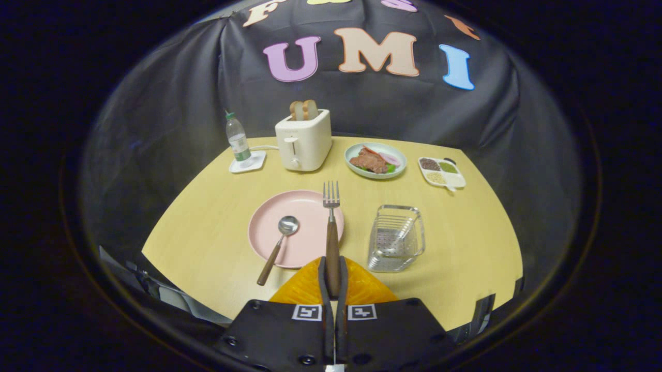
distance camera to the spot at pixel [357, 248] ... 32.0 centimetres.
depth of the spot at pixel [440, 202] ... 39.5 centimetres.
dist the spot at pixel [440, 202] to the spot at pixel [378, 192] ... 18.2 centimetres.
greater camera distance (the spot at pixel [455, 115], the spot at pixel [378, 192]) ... The spot at pixel [455, 115].
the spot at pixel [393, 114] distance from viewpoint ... 65.3 centimetres.
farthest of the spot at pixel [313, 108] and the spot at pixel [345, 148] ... The spot at pixel [345, 148].
